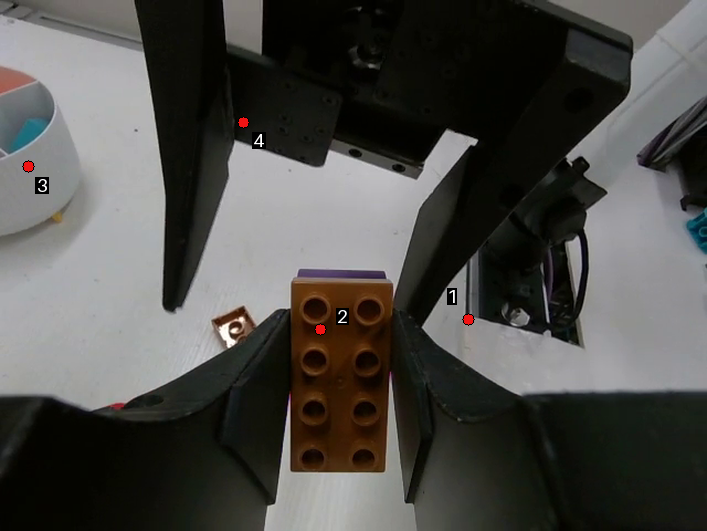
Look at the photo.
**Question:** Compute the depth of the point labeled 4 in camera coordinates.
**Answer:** ~16.7 cm

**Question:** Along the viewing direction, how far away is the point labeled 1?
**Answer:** ~43.3 cm

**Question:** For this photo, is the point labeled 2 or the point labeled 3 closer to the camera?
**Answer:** The point labeled 2

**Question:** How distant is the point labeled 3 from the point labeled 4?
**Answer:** ~29.6 cm

